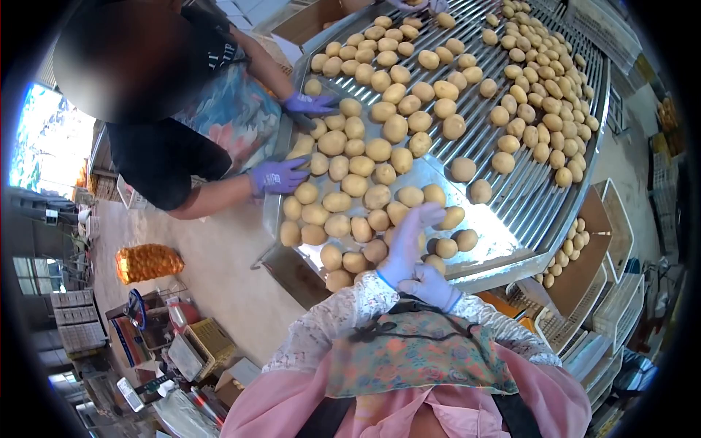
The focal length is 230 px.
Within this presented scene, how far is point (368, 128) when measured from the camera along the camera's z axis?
61.3 cm

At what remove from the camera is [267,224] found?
0.600 m

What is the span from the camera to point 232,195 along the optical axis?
497 mm

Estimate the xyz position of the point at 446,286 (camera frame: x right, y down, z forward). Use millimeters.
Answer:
(186, 141, 391)

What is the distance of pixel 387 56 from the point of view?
569 millimetres

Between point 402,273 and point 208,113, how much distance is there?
465mm

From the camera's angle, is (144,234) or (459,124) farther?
(144,234)

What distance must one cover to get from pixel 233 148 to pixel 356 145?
0.298 m

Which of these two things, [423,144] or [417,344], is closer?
[417,344]

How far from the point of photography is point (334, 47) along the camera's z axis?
60.1 cm

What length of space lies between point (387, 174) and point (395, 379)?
44.1 centimetres

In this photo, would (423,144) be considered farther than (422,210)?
Yes

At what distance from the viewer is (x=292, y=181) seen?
20.78 inches

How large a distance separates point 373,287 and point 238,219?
139.4 centimetres

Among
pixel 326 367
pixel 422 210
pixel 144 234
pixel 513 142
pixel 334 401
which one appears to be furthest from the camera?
pixel 144 234

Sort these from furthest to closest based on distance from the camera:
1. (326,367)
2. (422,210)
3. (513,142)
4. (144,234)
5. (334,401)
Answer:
(144,234), (513,142), (422,210), (326,367), (334,401)

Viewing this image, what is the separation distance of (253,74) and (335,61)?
261mm

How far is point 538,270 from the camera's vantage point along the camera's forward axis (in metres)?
0.436

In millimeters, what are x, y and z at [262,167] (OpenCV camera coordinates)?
(-212, -110, 506)

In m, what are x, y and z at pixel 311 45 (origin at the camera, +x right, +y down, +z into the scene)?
(-0.136, -0.582, 0.612)

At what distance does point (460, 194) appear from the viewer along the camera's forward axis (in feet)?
1.809

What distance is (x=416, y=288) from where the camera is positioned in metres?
0.392

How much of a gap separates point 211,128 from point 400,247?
41.1 centimetres
